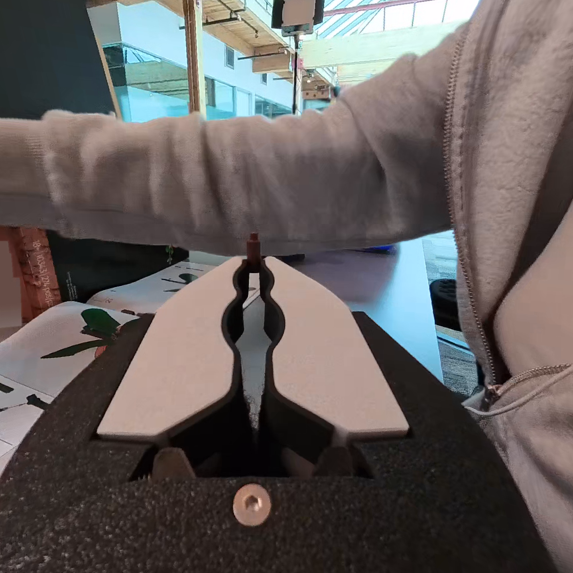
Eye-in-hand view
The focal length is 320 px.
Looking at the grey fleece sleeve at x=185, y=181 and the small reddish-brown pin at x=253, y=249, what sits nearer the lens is the small reddish-brown pin.
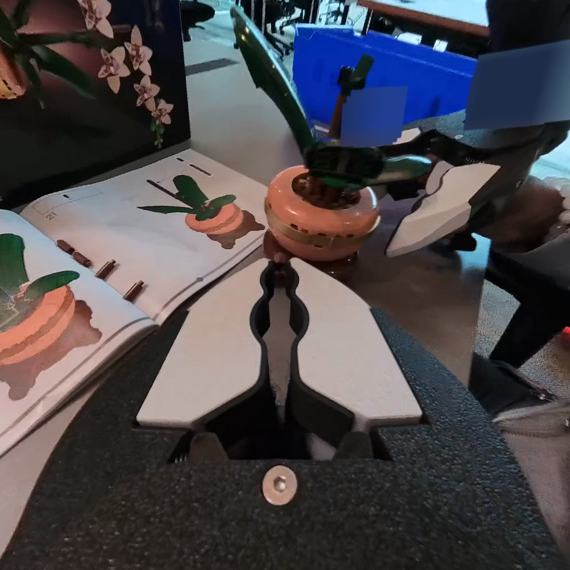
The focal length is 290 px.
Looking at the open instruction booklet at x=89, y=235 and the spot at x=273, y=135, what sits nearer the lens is the open instruction booklet at x=89, y=235.
